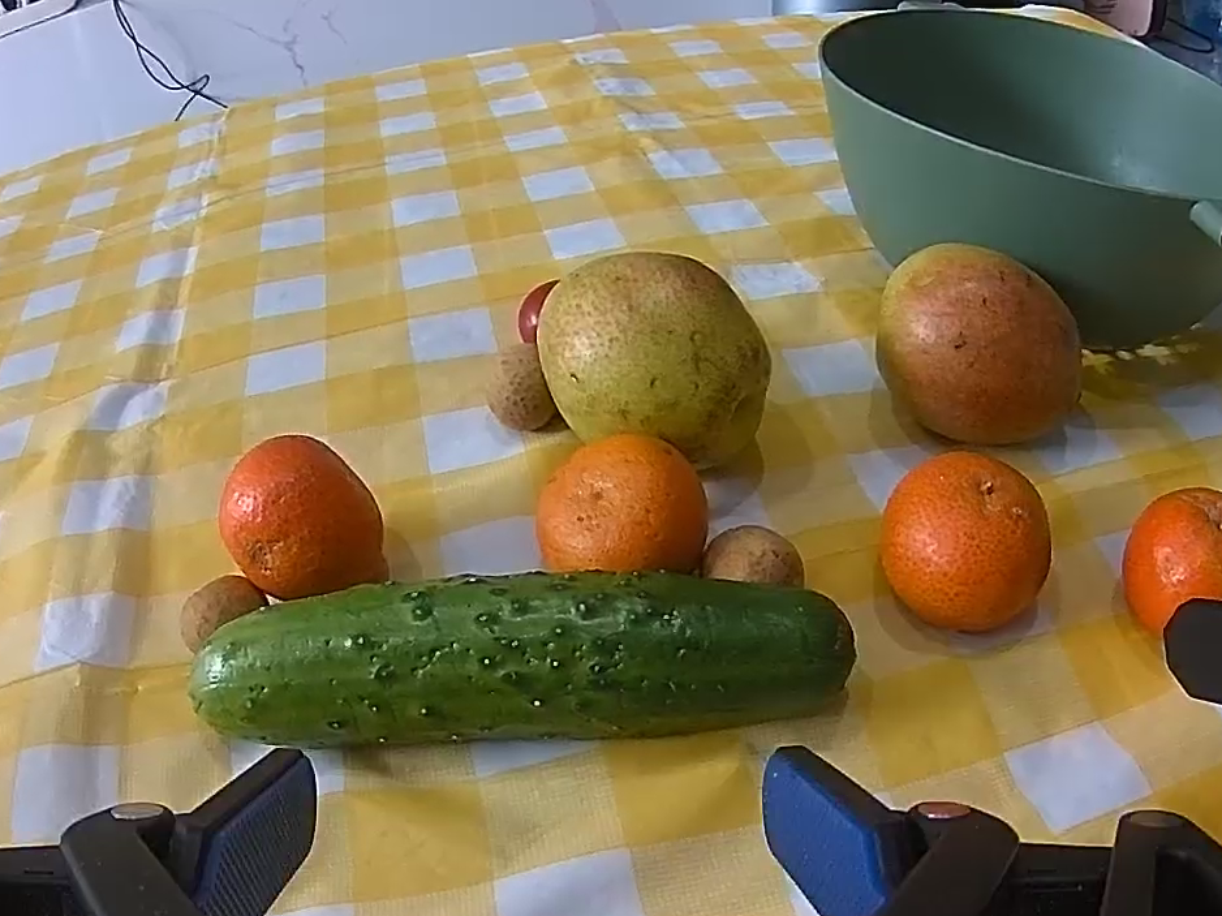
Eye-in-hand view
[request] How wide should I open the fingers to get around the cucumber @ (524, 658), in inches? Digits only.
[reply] 1.5
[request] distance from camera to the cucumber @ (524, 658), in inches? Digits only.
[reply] 8.3
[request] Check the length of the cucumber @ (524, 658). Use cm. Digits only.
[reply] 15.8
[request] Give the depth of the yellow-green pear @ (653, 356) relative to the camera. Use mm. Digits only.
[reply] 250
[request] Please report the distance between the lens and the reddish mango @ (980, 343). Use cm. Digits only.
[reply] 25.3
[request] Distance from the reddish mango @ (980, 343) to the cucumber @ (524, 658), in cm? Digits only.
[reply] 15.8
